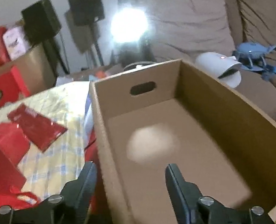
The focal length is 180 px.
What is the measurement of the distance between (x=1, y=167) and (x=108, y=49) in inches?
44.51

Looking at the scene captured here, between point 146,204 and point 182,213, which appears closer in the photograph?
point 182,213

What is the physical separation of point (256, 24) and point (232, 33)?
0.199 meters

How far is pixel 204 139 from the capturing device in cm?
34.3

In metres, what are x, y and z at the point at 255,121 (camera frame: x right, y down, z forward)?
(0.180, 0.012, 0.227)

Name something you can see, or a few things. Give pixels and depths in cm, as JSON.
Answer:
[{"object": "long rectangular box", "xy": [193, 147], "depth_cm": 33.1}, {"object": "beige cushioned sofa", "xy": [265, 23], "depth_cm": 85.5}, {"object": "yellow checked cloth", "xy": [54, 156], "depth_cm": 26.3}]

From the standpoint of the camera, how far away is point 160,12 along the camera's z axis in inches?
31.83

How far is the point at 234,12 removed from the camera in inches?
35.44

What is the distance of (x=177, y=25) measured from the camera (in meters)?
0.814

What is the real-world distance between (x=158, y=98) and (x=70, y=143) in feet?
0.859

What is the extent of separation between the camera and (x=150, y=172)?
0.988ft

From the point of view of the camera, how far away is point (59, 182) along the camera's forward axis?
0.219 metres

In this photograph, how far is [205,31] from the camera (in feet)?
2.729

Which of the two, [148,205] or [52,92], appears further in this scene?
[52,92]

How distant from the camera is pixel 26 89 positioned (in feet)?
2.596

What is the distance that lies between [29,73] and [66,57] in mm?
430

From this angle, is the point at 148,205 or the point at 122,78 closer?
the point at 148,205

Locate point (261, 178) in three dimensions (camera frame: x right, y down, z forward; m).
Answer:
(0.206, 0.108, 0.228)
